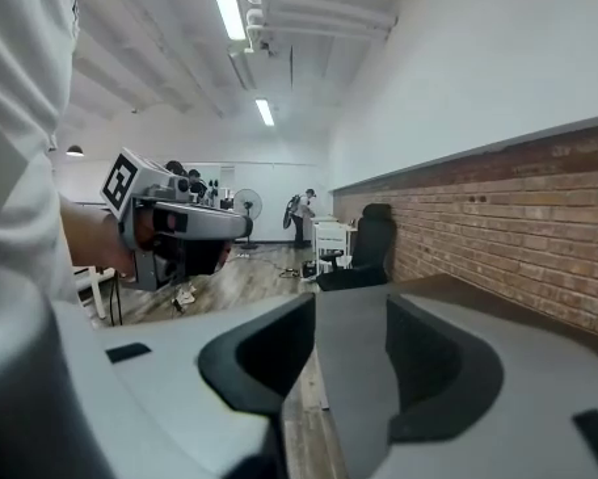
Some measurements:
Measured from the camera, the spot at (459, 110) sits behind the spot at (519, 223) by 0.10 m.
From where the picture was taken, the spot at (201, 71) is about 2.95 m away.
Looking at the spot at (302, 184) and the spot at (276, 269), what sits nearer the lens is the spot at (276, 269).
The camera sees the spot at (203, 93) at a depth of 3.61 m.
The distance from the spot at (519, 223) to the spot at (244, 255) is 4.66 m.
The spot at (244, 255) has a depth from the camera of 4.62 m.
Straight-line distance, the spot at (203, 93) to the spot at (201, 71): 0.68 m.
